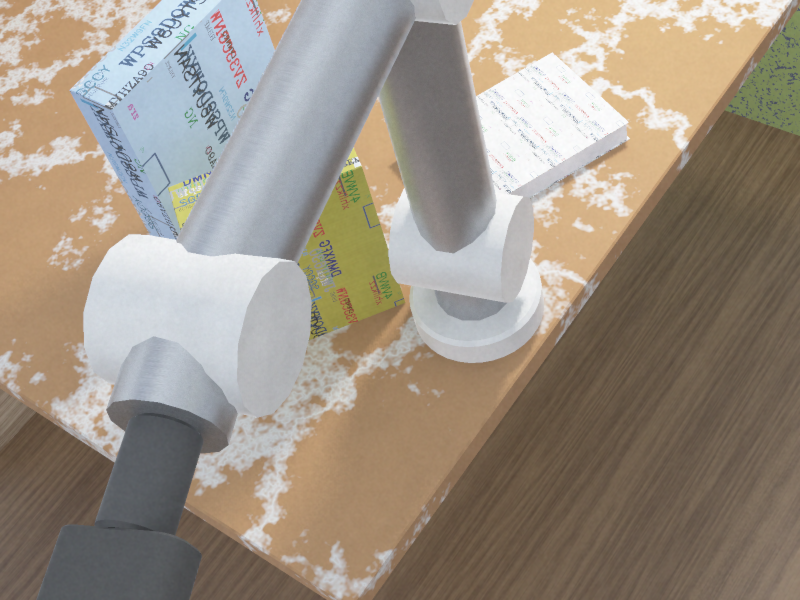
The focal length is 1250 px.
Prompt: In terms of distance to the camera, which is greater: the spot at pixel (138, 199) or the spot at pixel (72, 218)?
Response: the spot at pixel (72, 218)

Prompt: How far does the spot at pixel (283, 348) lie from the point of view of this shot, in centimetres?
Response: 75.8 cm

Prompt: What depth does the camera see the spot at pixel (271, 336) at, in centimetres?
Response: 73.9 cm

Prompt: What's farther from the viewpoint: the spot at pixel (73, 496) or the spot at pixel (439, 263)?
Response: the spot at pixel (73, 496)

